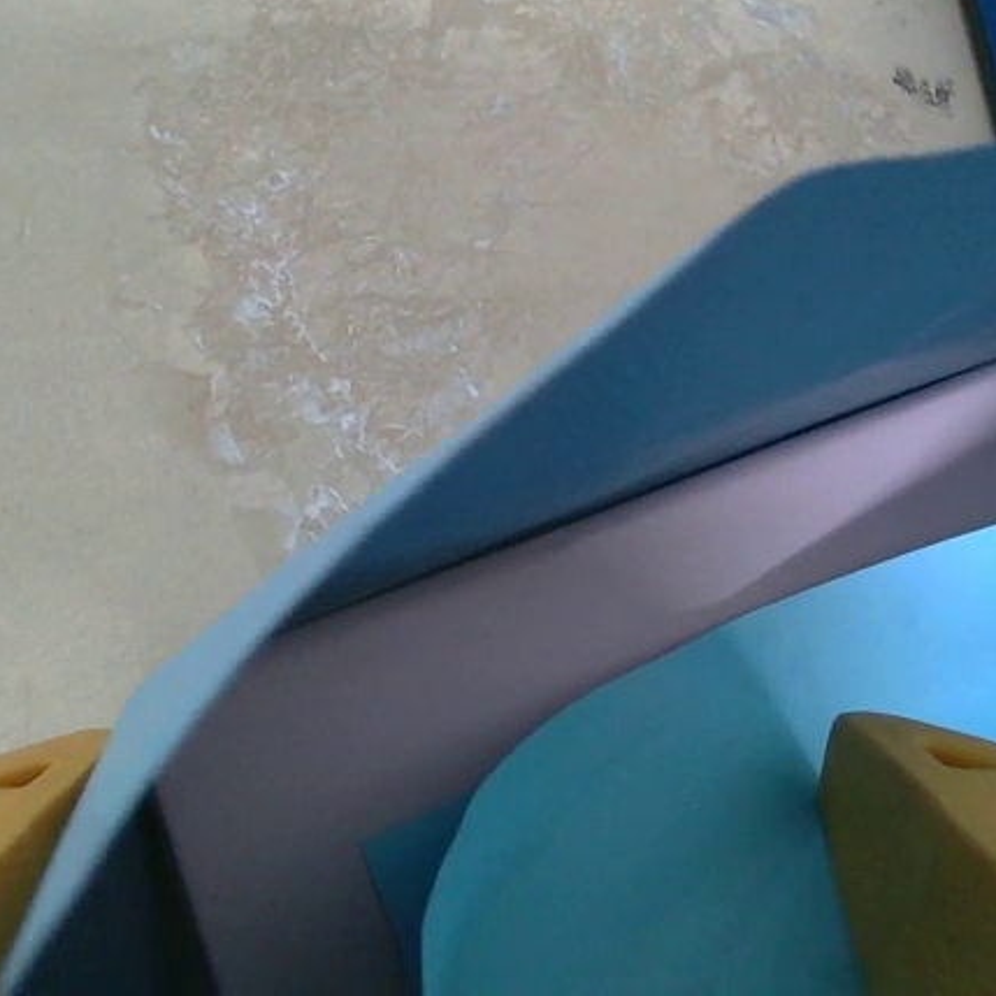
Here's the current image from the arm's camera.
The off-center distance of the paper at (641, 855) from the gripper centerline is 16 millimetres to the right.
